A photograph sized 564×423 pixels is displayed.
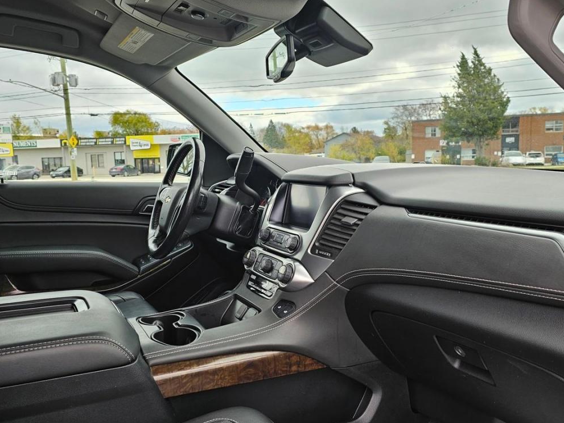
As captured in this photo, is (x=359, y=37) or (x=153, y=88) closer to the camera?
(x=359, y=37)

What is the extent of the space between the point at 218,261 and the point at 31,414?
1525 mm

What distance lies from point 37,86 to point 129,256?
1.08 m

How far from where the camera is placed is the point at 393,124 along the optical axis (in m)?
1.98

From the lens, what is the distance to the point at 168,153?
2725mm

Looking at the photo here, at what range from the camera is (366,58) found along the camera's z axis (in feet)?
6.90

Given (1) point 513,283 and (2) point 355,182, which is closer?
(1) point 513,283

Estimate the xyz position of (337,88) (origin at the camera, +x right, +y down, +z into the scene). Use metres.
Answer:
(0.27, -0.60, 2.34)

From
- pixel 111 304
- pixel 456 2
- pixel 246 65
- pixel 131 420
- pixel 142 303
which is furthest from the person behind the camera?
pixel 246 65

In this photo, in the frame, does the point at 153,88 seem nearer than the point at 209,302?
No

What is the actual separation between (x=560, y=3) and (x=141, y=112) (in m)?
2.40

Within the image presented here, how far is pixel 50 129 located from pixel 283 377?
2117mm

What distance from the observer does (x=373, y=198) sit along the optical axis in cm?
148

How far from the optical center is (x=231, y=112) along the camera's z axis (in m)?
2.74

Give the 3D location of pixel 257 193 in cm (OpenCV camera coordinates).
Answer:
(-11, -8, 225)

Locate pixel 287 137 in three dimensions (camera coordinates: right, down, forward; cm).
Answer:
(3, -39, 252)

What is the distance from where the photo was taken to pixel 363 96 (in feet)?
7.14

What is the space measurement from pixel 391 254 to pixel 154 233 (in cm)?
115

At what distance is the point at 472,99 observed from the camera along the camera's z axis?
166cm

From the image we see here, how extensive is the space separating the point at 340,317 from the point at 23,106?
2.26m

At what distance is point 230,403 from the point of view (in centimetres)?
146

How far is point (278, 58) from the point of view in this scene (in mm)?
2278

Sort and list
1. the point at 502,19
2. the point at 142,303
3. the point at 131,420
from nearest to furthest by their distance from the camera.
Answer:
the point at 502,19, the point at 131,420, the point at 142,303
